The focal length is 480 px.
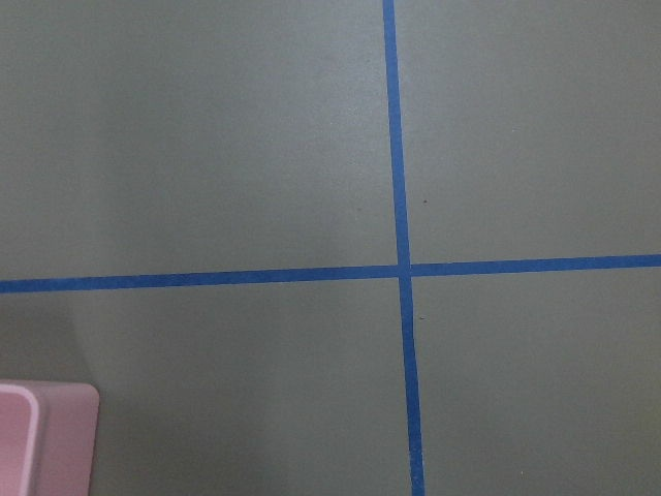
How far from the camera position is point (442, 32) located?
1.383ft

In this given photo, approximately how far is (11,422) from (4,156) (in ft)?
0.680

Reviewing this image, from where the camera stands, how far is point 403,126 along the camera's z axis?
0.405 metres

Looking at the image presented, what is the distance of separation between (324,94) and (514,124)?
0.542ft

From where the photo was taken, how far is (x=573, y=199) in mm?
400

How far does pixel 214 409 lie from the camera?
14.14 inches

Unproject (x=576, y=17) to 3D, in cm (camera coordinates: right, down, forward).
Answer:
(22.3, -20.8, 43.0)

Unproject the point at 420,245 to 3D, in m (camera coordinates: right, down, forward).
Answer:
(0.073, -0.001, 0.388)

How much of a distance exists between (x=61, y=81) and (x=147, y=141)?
0.091 metres

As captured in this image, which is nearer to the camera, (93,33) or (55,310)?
(55,310)

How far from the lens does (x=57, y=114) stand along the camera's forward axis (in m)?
0.393

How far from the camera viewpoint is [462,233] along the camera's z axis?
15.39 inches

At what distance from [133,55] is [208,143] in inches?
4.02

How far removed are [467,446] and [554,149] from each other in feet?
0.837

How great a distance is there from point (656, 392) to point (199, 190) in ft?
1.308

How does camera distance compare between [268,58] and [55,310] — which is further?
[268,58]

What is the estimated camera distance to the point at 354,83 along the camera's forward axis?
1.344 ft

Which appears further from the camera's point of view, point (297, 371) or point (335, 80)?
point (335, 80)

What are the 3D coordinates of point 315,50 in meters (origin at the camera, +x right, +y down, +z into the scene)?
(-0.013, -0.170, 0.413)

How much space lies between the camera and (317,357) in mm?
369

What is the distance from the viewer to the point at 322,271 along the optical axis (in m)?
0.381
